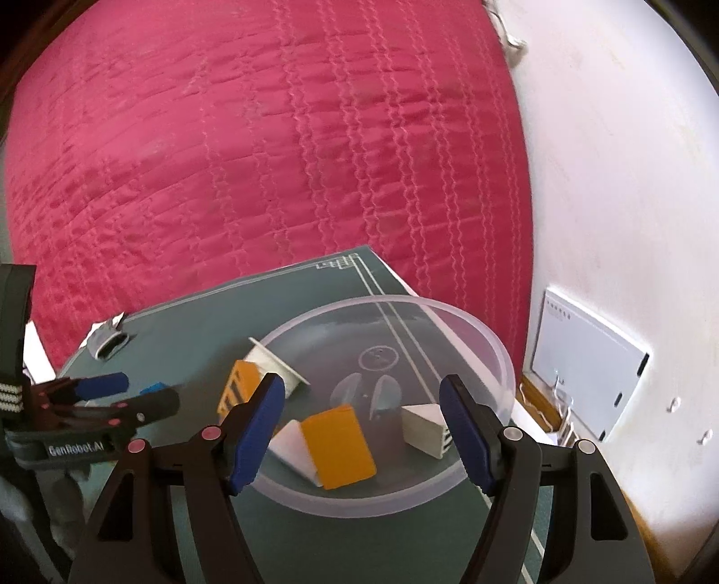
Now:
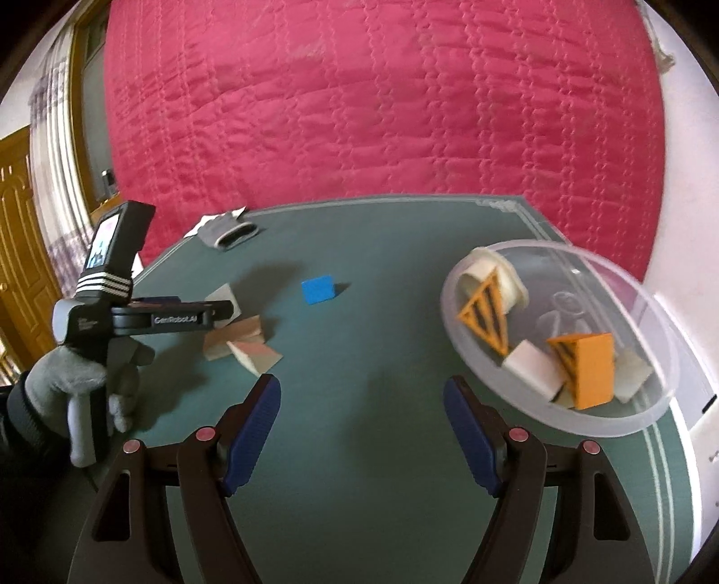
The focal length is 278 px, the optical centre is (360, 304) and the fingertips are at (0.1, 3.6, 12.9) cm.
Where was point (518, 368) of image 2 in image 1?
[279, 451]
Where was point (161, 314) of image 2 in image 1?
[54, 441]
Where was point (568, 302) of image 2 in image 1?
[377, 357]
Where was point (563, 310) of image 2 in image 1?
[367, 369]
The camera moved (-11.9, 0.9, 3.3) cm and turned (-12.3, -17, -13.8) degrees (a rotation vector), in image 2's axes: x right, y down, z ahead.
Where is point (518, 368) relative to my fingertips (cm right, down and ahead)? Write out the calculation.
In image 1: (279, 451)
Lens distortion: too large to triangulate
Depth by eye ≈ 15.1 cm
Right of the camera ≈ 10.0 cm
Down from the camera ≈ 4.1 cm
From the fingertips = (right, down, depth) − fingertips = (10.0, 4.1, 15.1) − (0.1, 3.6, 12.9) = (9.9, 0.5, 2.2) cm
Between the fingers? no
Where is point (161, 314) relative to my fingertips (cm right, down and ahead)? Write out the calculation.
In image 1: (54, 441)
Lens distortion: too large to triangulate
Depth by eye ≈ 16.1 cm
Right of the camera ≈ -14.3 cm
Down from the camera ≈ 0.7 cm
From the fingertips = (right, down, depth) − fingertips = (-14.3, 0.7, 16.1) − (0.1, 3.6, 12.9) = (-14.4, -2.9, 3.2) cm
Between the fingers? no
